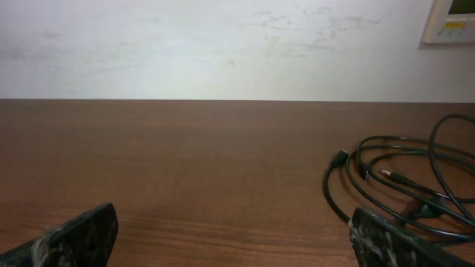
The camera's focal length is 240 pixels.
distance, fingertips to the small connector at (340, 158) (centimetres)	34.2
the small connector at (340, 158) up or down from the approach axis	down
